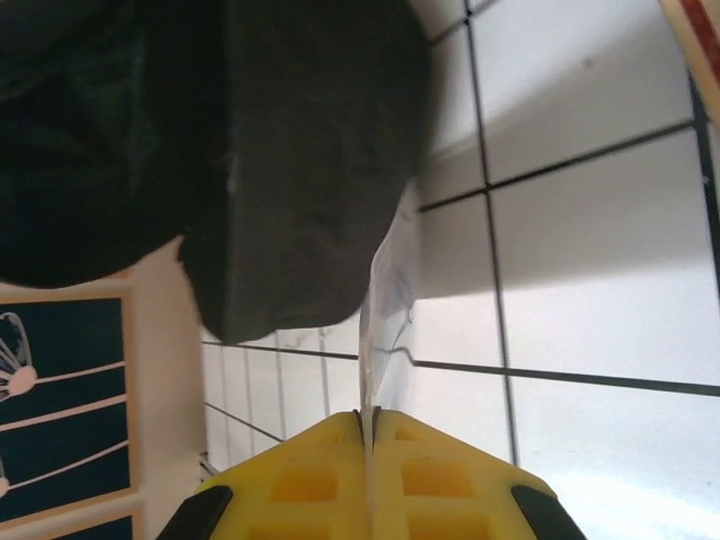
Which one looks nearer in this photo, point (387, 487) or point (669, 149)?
point (387, 487)

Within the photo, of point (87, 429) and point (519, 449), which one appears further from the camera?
point (87, 429)

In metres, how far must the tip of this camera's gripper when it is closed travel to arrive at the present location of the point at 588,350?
0.149

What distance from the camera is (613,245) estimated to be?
7.48 inches

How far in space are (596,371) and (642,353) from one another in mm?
22

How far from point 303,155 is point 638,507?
222 mm

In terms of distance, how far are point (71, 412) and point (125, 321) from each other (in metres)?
0.154

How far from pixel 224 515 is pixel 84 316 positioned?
75.9cm

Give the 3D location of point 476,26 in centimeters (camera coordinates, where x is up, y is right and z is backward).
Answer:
(13.9, 6.5, -24.7)

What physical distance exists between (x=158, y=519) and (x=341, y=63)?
2.560 ft

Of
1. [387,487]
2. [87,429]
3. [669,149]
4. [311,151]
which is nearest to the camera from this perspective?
[387,487]

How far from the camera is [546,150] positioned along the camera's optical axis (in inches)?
8.46

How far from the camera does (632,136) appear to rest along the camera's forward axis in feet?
0.598

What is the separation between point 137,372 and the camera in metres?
0.724

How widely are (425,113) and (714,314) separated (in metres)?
0.188

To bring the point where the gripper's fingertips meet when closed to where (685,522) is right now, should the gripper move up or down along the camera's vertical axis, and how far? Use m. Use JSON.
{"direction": "down", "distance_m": 0.062}

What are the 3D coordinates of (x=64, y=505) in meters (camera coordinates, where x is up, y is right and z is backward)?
(-0.343, -0.439, -0.654)

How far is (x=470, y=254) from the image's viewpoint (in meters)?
0.256

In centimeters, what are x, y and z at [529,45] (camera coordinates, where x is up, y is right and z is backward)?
(11.5, 8.5, -22.0)

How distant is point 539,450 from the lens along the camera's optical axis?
223 mm

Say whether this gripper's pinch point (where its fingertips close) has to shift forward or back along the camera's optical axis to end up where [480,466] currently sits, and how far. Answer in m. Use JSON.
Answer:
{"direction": "back", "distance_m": 0.026}

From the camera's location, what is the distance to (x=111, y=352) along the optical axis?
0.706 m

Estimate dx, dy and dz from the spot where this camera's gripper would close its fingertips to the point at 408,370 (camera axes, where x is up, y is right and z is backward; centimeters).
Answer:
(-3.1, 3.2, -21.2)

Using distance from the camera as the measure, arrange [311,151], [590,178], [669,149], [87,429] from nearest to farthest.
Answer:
[669,149], [590,178], [311,151], [87,429]

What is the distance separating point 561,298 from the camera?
211 mm

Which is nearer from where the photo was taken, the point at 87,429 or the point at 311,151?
the point at 311,151

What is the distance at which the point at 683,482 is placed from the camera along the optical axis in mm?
172
